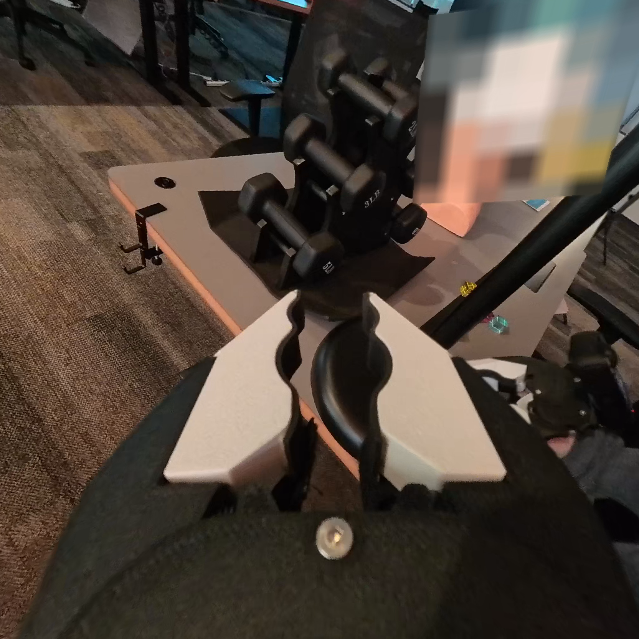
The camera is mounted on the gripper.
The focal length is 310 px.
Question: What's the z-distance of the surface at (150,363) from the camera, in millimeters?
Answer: 1090 mm

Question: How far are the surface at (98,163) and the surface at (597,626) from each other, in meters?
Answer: 2.140 m

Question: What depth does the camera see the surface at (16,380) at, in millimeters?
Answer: 956 mm

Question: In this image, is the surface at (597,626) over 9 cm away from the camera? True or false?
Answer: false

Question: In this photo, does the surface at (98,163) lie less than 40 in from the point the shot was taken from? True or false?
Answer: false

